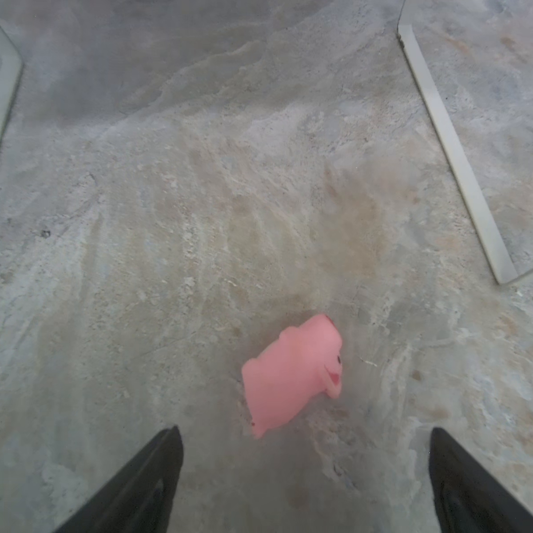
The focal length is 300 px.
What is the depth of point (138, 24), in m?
0.225
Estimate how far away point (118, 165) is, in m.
0.177
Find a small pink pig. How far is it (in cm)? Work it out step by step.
Pixel: (296, 369)
Edges: (245, 397), (340, 348)
Apparent size = √((340 - 245)² + (397 - 348)²) = 107 px
Real size ≈ 4.1 cm
Depth = focal length · real size / apparent size = 300 · 4.1 / 107 = 11.5 cm
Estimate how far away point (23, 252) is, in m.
0.154
